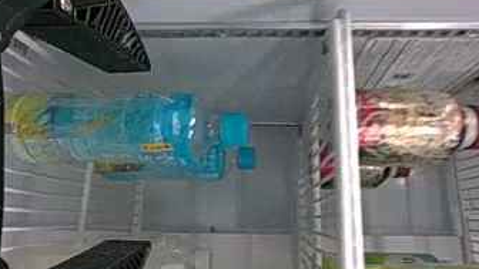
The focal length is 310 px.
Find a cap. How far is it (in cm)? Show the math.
Pixel: (234, 120)
Edge pixels: (234, 113), (234, 145)
Size in pixels = 145 - 113 = 32 px
True size: about 2.8 cm
Depth = focal length * true size / size in pixels = 310 * 2.8 / 32 = 27.1 cm
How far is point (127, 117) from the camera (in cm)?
25.4
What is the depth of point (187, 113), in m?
0.26
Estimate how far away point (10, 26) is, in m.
0.09
